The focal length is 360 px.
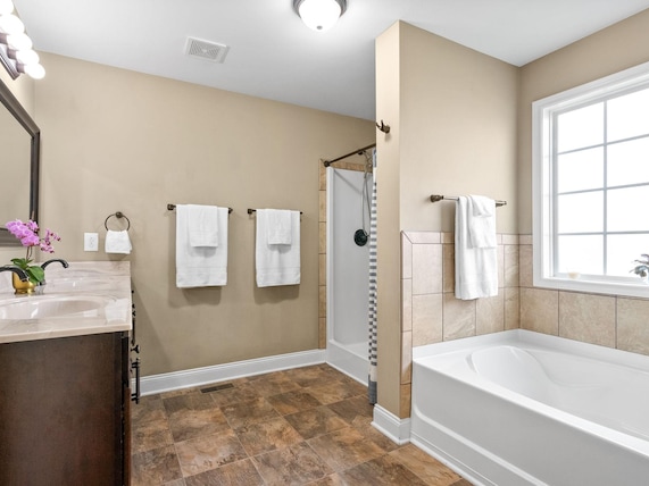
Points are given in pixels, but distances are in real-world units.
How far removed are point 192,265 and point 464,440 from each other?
79.4 inches

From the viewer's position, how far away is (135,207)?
2.51 m

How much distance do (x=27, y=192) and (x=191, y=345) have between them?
4.76 feet

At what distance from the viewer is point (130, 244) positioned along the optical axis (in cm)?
239

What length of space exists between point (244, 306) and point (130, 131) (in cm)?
156

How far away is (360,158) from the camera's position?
3.49m

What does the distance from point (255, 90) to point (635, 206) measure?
8.72ft

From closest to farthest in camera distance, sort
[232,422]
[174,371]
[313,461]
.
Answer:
[313,461]
[232,422]
[174,371]

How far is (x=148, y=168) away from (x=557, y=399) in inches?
120

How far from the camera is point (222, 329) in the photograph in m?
2.82

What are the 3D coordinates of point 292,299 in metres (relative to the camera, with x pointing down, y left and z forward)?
(0.50, 0.28, 3.14)

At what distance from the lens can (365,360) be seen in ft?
9.19

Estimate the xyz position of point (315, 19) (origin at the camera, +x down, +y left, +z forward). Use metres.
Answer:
(-1.13, 0.05, 1.80)

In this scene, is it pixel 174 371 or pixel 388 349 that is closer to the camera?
pixel 388 349

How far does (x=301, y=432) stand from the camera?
2.08 metres

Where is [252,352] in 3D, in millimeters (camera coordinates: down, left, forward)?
(913, 598, 2954)

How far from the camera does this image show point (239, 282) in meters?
2.91

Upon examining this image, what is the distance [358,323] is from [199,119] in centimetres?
229

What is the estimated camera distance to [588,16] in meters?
1.99

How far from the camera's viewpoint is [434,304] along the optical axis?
6.95 ft

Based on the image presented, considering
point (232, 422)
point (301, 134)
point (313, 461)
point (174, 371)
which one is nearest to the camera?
point (313, 461)

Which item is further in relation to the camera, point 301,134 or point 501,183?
point 301,134
